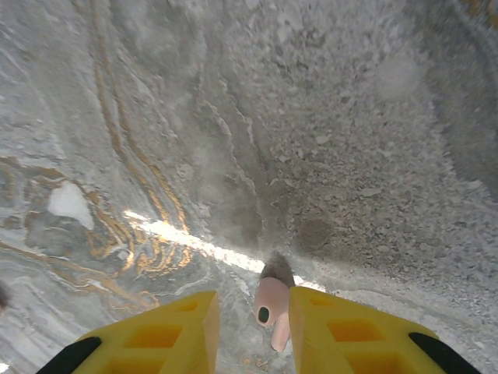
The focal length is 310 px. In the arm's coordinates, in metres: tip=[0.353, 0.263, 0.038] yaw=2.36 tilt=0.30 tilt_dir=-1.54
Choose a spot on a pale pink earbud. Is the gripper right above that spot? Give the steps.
Pale pink earbud: pixel (272, 310)
Where the gripper would land: (262, 275)
Gap right in the image ~ 0.006 m
Gap up in the image ~ -0.007 m
Image right, in the arm's axes = (cos(yaw), sin(yaw)) = (cos(2.36), sin(2.36)) = (-0.710, 0.704)
Image up, in the arm's axes = (-sin(yaw), cos(yaw)) = (-0.704, -0.710)
Move = gap right * image right + gap up * image up = 0.006 * (-0.710, 0.704) + (-0.007) * (-0.704, -0.710) = (0.001, 0.009) m
Target = tip + move = (0.353, 0.263) + (0.001, 0.009) = (0.354, 0.272) m
Distance to move = sqrt(0.001**2 + 0.009**2) = 0.009 m
Lined up (within 0.02 m)? 0.009 < 0.02, so yes
